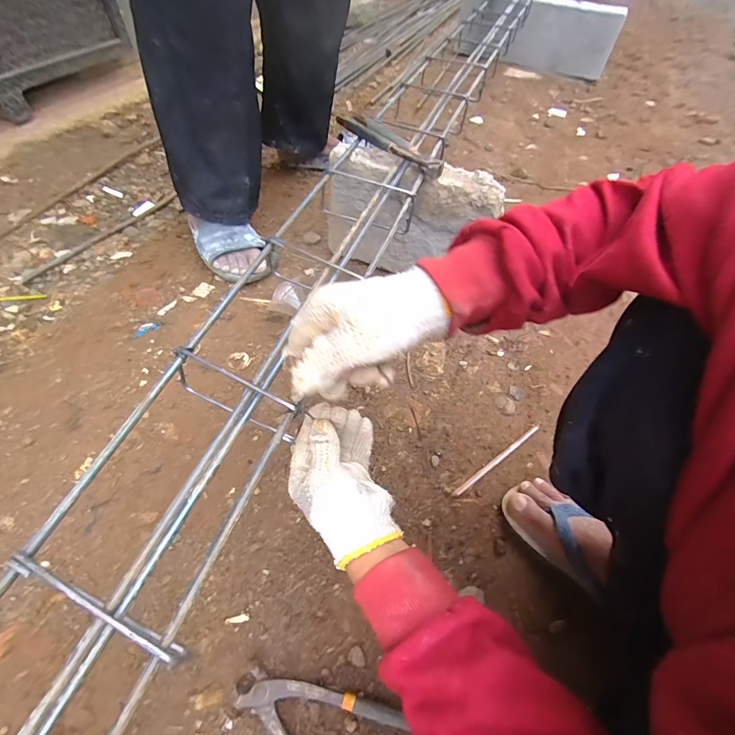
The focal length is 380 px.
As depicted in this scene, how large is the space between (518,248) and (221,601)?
455mm

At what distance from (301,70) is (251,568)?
0.861 meters

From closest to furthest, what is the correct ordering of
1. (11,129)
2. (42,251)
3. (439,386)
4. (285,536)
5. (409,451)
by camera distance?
(285,536)
(409,451)
(439,386)
(42,251)
(11,129)

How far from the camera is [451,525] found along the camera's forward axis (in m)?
0.490

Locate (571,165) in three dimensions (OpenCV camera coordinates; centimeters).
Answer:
(56.5, -56.1, 105.8)

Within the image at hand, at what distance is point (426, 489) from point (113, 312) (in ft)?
1.916

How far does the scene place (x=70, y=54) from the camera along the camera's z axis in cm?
105.8

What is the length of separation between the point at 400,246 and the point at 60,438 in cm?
59.9

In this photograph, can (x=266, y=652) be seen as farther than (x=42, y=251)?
No

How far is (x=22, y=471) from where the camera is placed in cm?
47.3

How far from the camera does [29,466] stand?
47.6cm

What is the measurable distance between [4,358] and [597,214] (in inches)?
30.36

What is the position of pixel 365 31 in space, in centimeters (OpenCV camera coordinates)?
(-1.1, -153.3, 174.1)

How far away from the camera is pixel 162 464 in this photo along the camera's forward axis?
1.611 ft

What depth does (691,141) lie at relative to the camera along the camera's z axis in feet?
3.680

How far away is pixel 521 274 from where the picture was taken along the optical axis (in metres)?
0.254

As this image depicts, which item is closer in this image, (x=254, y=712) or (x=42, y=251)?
(x=254, y=712)

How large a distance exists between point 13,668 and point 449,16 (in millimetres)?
2670

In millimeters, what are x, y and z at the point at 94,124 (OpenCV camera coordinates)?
(-730, -650, 1019)

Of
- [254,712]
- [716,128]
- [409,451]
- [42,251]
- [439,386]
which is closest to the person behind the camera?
[254,712]

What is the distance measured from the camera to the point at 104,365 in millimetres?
578

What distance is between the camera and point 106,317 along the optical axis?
636 mm

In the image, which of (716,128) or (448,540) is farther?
(716,128)
